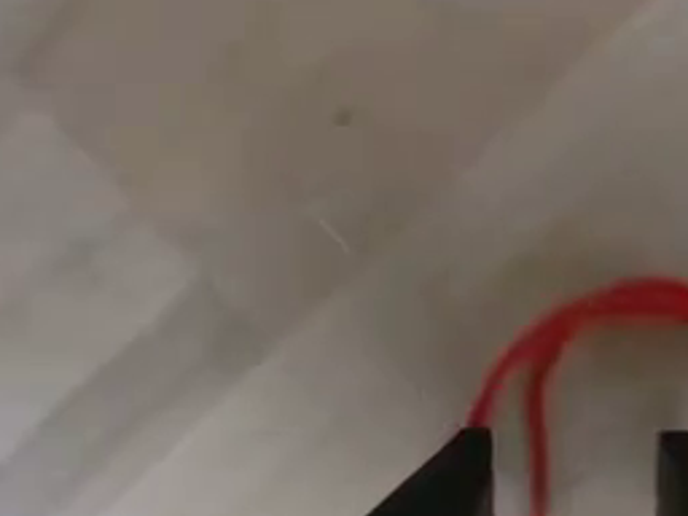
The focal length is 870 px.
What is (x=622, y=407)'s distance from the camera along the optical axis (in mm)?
102

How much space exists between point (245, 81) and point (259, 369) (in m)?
0.036

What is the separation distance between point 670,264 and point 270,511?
0.062 m

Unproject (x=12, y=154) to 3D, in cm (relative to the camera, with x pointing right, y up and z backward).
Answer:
(-4.1, 1.3, -11.7)

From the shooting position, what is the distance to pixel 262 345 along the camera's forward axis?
113 mm

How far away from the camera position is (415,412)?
109 millimetres

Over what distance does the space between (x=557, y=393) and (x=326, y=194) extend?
0.122 ft

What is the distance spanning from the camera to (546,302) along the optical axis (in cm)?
10.2

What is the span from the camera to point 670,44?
93mm

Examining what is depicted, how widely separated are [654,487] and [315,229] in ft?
0.173

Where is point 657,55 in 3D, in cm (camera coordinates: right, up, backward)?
(3.5, 2.3, -9.4)

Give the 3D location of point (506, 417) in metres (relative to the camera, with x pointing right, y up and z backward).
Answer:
(0.020, -0.020, -0.106)

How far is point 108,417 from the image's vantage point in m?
0.121

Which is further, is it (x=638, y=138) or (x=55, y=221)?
(x=55, y=221)

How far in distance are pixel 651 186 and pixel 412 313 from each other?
0.032m

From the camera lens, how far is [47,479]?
126 mm

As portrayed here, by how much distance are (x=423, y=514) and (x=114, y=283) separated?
0.057 m

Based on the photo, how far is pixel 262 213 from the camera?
110mm

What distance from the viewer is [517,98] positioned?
3.90 inches
